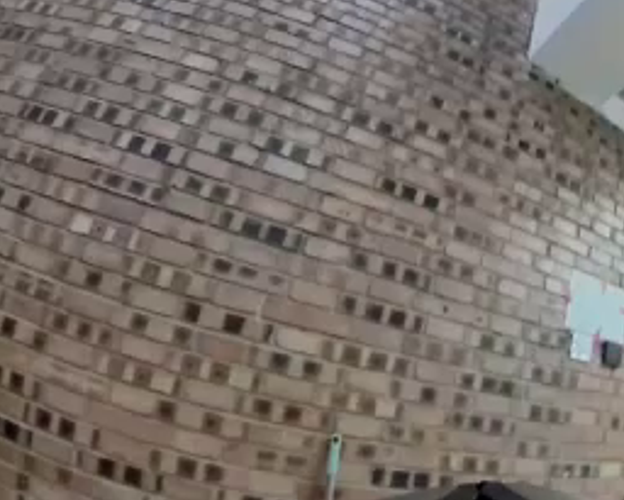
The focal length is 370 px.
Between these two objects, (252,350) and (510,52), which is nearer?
(252,350)

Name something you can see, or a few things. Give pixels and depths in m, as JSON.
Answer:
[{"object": "mop", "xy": [332, 464], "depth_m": 0.862}]

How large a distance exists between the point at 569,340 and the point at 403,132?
2.863ft

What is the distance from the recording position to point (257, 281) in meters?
1.002

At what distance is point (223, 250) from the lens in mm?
1021

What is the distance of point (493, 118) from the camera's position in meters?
1.158

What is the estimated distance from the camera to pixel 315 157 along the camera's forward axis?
1093 millimetres

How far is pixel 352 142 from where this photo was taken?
1.108m

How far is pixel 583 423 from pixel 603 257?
625mm

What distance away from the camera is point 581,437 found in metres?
0.879

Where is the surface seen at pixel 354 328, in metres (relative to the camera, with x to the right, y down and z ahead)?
(0.104, 0.203, 0.971)

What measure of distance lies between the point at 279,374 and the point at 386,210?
0.526 metres

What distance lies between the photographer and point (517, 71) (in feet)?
4.005

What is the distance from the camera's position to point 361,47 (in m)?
1.202

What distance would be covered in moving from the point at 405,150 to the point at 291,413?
812 millimetres

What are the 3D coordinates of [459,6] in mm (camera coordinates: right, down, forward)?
(493, -1001, 1289)

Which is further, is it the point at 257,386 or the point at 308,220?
the point at 308,220
